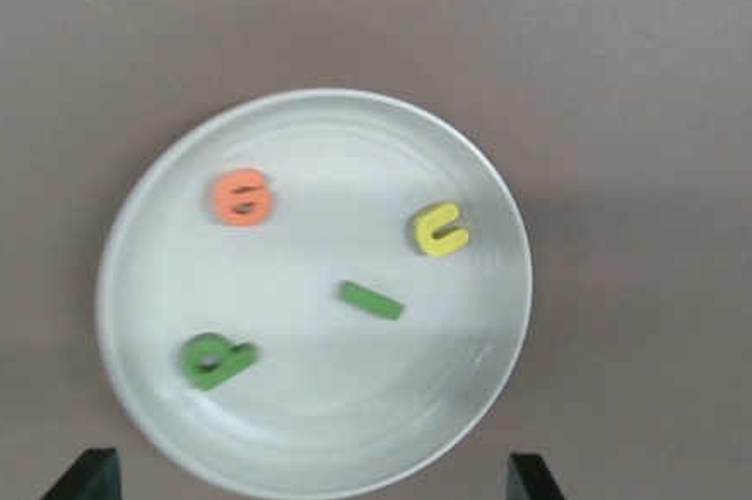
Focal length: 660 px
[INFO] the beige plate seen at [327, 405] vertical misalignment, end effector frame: 5 centimetres down
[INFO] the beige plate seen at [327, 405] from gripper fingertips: 18 centimetres
